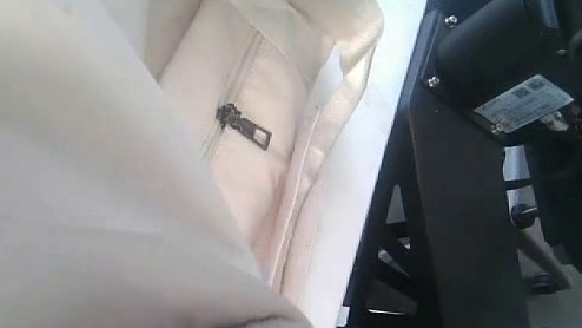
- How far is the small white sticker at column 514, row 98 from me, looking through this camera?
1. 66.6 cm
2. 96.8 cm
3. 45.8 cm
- 3. 45.8 cm
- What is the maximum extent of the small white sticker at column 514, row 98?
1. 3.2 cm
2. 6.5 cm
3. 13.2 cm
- 2. 6.5 cm
